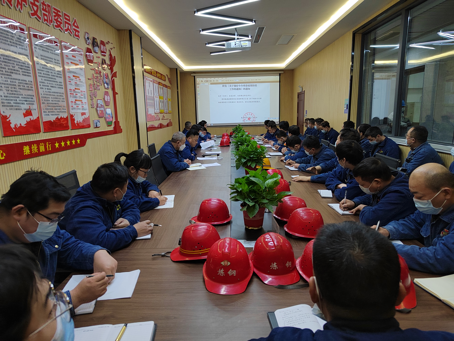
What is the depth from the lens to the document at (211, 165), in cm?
413.7
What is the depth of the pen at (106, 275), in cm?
114.6
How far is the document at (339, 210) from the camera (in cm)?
218.0
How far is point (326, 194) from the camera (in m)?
2.605
